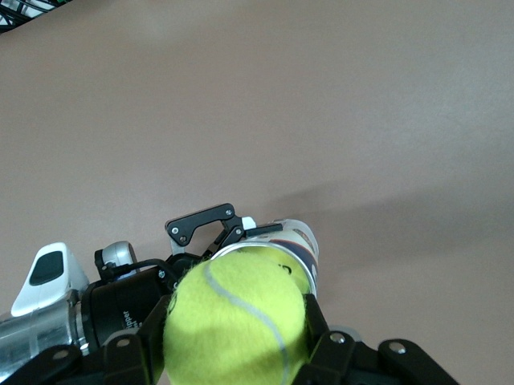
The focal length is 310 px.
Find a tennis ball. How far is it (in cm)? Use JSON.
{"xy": [236, 321], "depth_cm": 11.8}
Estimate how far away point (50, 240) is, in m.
0.465
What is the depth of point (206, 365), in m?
0.114
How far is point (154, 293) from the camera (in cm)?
22.3
